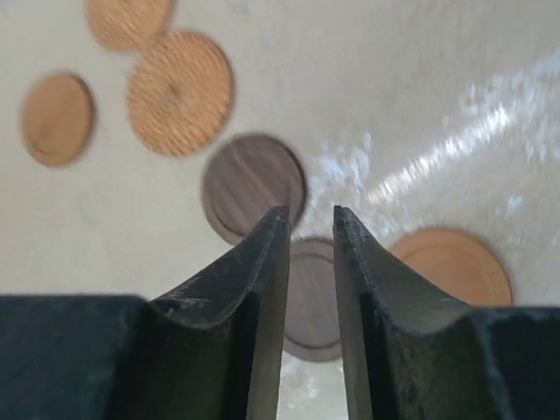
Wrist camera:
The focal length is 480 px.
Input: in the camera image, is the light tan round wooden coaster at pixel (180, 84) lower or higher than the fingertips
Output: higher
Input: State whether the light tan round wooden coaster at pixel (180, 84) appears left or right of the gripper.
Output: left
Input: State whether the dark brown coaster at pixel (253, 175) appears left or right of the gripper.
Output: left
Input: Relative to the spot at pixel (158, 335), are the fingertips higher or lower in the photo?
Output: higher
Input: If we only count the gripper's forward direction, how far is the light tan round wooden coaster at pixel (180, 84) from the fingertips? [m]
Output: 0.226
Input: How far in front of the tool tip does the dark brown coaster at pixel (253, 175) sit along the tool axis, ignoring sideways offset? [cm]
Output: 14.8
